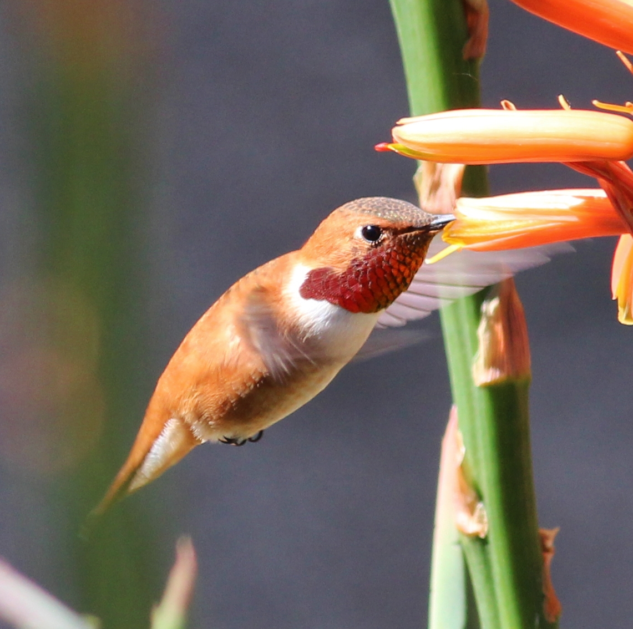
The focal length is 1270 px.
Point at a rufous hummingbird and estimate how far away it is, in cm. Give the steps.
Position in the image: (280, 336)
Edges: (95, 511), (420, 209)
Span in the image = √((420 - 95)² + (511 - 209)²) = 444 px
True span ≈ 7.0 cm
Depth = focal length · true span / span in the image = 1270 · 7.0 / 444 = 20.0 cm
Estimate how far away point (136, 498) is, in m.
0.121
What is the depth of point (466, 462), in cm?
16.2
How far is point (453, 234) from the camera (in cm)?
16.0
